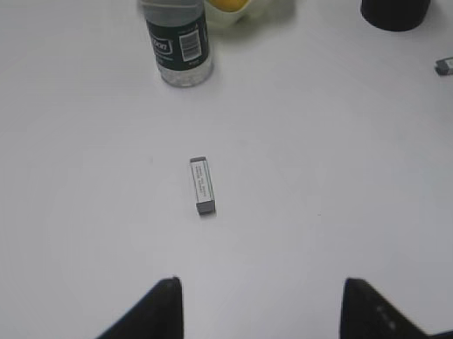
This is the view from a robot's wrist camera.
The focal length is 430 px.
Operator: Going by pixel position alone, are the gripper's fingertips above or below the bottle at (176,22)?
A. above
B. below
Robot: B.
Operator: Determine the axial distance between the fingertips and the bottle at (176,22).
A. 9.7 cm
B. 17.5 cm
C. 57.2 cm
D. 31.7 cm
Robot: D.
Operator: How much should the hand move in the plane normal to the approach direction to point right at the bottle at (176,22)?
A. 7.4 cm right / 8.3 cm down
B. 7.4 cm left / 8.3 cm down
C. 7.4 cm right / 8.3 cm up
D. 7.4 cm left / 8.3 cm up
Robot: D.
